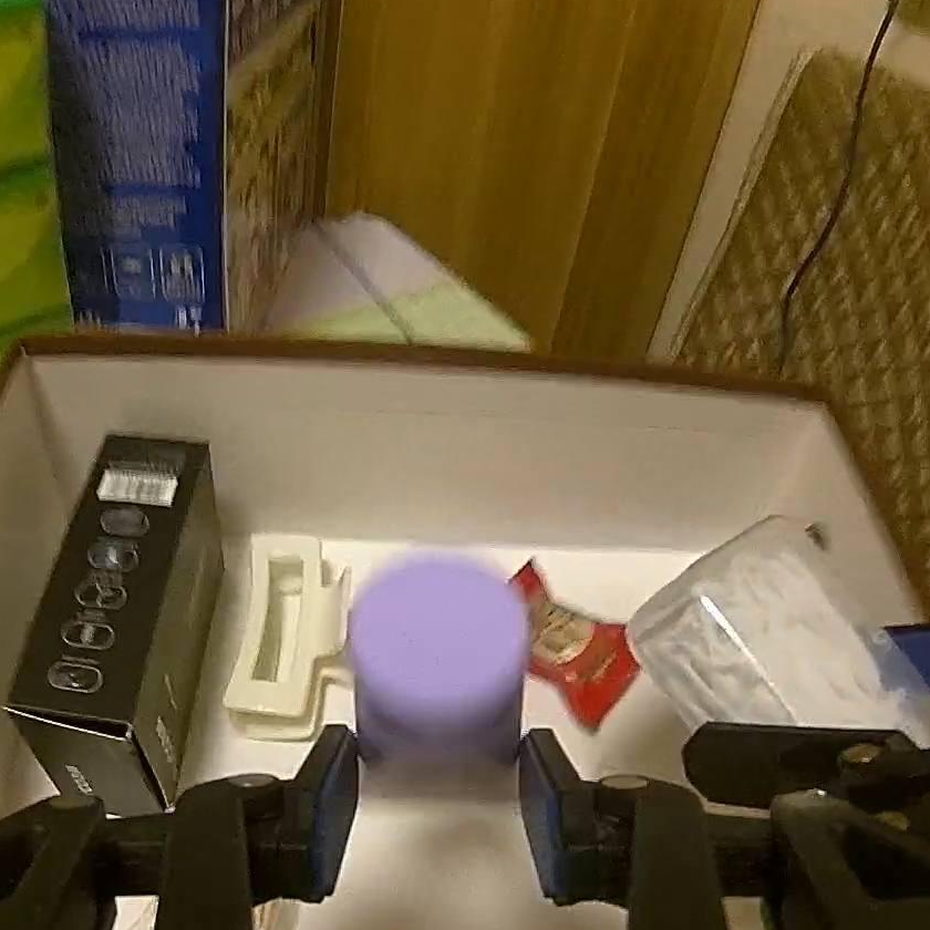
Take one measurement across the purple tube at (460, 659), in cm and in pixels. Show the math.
True size ≈ 2.8 cm
Endpoints: (347, 653), (528, 663)
Apparent size = √((528 - 347)² + (663 - 653)²) = 181 px
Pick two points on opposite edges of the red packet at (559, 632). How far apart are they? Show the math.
True size ≈ 6.1 cm
Endpoints: (523, 596), (624, 697)
Apparent size = √((624 - 523)² + (697 - 596)²) = 143 px
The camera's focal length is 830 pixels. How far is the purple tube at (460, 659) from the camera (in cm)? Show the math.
Distance = focal length × true size / apparent size = 830 × 2.8 / 181 = 12.8 cm
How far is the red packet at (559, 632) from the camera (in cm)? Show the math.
Distance = focal length × true size / apparent size = 830 × 6.1 / 143 = 35.4 cm
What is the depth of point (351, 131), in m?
0.532
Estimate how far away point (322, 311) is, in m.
0.507
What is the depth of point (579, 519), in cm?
37.9
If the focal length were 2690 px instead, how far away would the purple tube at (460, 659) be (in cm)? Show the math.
Distance = focal length × true size / apparent size = 2690 × 2.8 / 181 = 41.6 cm
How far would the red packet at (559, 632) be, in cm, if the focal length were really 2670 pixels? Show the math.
Distance = focal length × true size / apparent size = 2670 × 6.1 / 143 = 113.9 cm
